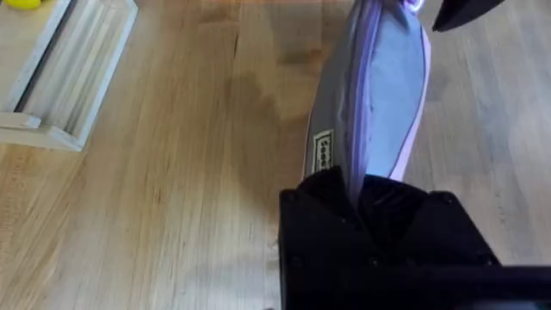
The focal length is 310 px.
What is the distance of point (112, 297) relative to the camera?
10.17 inches

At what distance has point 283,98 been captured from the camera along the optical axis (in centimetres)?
30.8

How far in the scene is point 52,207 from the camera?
293 mm

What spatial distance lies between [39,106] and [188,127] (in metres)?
0.131

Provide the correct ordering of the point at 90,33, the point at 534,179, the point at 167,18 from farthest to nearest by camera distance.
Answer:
the point at 167,18
the point at 90,33
the point at 534,179

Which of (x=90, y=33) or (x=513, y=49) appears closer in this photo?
(x=513, y=49)

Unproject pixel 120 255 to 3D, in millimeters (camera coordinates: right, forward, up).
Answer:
(-131, 270, -84)

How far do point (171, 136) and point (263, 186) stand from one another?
0.106 metres

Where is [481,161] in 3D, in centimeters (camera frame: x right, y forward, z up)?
(17.6, 26.4, -0.3)

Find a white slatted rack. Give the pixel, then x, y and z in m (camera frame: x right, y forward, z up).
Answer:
(72,64), at (-0.201, 0.315, 0.094)

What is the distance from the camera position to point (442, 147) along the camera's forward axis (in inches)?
10.72

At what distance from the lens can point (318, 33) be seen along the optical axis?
331mm

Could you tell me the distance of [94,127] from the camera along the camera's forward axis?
0.320 meters

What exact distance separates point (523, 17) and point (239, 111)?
29.4 centimetres

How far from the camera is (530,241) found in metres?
0.239

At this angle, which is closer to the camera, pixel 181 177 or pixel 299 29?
pixel 181 177

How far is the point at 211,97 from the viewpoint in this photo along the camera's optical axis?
1.040ft

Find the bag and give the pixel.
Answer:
[380, 95]

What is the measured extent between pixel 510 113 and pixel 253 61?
243mm
